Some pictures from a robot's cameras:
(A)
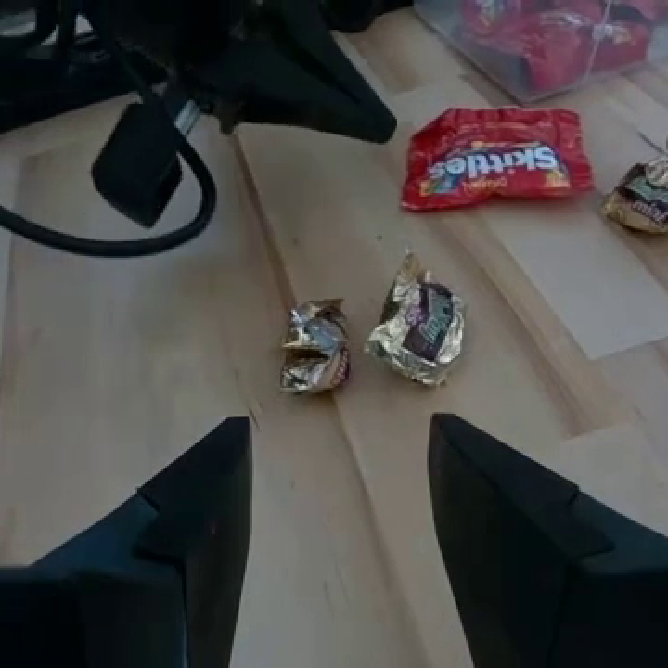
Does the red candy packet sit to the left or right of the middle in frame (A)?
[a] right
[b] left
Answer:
a
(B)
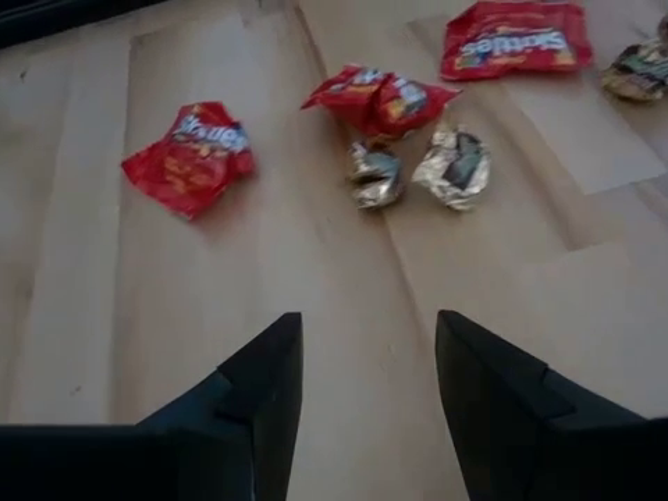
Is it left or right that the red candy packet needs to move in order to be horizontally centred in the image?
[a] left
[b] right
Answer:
b
